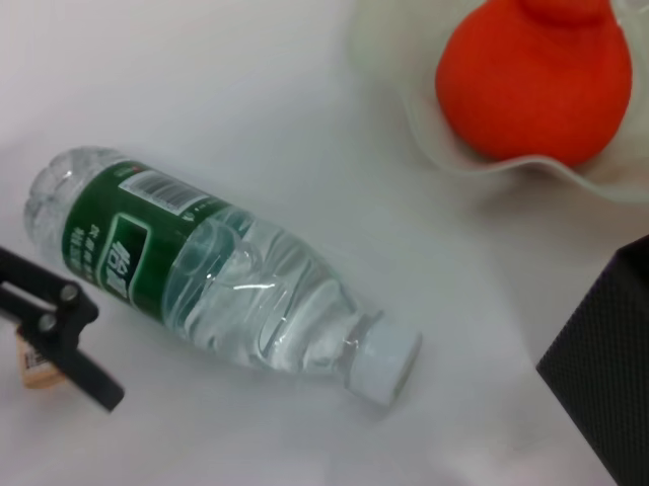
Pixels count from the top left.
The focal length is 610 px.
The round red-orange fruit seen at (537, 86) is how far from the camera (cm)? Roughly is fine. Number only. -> 27
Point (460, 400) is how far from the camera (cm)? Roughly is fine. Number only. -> 26
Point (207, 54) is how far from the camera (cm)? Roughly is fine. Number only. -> 37
